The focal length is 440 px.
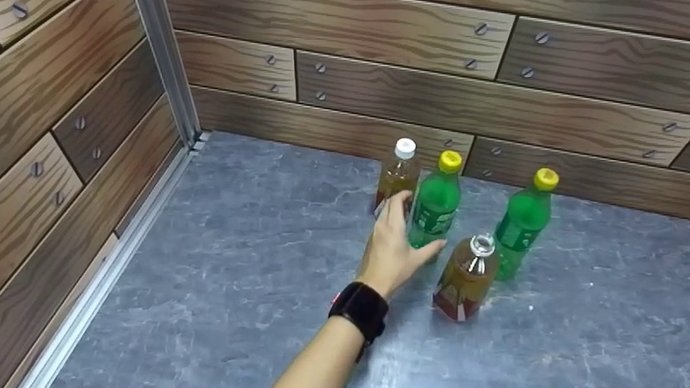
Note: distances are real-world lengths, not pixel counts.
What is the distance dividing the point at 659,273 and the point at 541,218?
326 millimetres

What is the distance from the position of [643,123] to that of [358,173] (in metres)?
0.520

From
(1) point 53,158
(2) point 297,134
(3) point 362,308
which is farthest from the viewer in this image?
(2) point 297,134

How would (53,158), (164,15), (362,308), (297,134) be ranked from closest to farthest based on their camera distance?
1. (362,308)
2. (53,158)
3. (164,15)
4. (297,134)

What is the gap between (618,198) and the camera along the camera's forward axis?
85.8 centimetres

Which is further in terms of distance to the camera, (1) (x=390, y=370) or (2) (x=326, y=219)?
(2) (x=326, y=219)

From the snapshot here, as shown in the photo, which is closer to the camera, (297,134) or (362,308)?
(362,308)

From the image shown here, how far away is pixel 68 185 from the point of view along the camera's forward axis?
0.683 m

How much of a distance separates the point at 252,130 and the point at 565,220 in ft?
2.155

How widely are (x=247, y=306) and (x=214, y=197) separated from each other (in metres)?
0.233

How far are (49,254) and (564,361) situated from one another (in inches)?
31.20

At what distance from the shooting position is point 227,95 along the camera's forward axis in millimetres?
870

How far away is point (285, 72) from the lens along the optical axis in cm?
80.9

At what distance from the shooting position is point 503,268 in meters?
0.768

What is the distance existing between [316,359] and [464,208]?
0.452 m

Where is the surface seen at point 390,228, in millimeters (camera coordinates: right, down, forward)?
(65, 48, 620)

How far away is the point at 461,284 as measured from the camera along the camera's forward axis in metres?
0.632

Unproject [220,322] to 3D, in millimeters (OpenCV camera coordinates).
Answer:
(-189, 196, 701)

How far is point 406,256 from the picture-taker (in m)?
0.612

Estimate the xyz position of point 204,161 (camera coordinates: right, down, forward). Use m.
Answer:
(-0.286, -0.068, 0.907)

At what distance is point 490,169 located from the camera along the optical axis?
87.5 centimetres

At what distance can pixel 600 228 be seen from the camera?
83.1 centimetres

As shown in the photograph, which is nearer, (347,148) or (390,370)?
(390,370)
